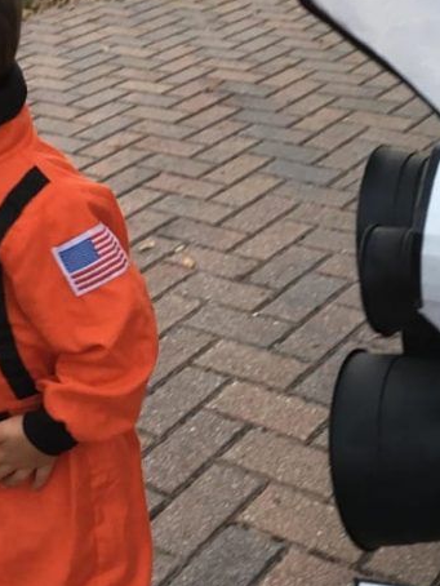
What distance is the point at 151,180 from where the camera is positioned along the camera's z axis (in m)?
4.04

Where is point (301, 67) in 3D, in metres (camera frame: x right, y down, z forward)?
(0.35, -0.97, 4.99)

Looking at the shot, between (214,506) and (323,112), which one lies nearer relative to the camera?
(214,506)

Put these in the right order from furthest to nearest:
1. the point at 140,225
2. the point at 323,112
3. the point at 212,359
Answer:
the point at 323,112 > the point at 140,225 > the point at 212,359

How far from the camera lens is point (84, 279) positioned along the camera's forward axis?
57.0 inches

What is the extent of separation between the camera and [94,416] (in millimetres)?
1484

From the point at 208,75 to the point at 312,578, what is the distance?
315 cm

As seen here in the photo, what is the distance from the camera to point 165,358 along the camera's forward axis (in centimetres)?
301

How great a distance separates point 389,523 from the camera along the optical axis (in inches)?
58.2

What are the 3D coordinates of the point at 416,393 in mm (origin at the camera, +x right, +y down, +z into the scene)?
(244, 124, 1437)

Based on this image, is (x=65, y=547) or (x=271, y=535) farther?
(x=271, y=535)

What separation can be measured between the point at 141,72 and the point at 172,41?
1.54 feet

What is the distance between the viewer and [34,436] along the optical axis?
1.50 m

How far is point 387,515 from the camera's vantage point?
1470 millimetres

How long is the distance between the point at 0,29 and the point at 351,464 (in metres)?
0.70

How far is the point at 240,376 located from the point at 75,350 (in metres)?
1.47

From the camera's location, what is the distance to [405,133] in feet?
13.8

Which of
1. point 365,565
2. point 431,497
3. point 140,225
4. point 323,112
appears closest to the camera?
point 431,497

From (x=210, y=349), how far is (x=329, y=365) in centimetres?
33

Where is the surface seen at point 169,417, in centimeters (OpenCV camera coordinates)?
(-12, 30, 277)

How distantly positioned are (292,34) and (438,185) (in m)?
4.36

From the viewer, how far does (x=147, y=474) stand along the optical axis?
2.59 metres

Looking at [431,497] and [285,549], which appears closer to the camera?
[431,497]
